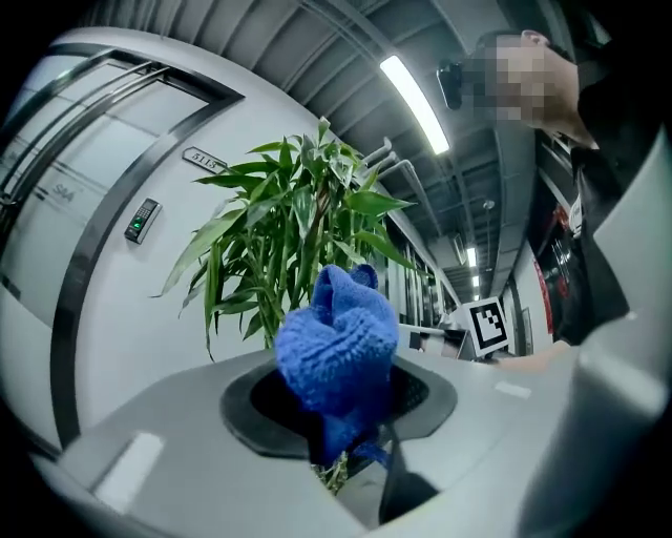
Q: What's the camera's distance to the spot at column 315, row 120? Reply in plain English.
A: Somewhere near 1.48 m.
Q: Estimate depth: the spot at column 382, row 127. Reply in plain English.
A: About 1.58 m.
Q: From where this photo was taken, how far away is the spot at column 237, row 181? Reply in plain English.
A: Roughly 0.27 m.
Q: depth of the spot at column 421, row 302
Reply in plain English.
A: Looks like 2.47 m.
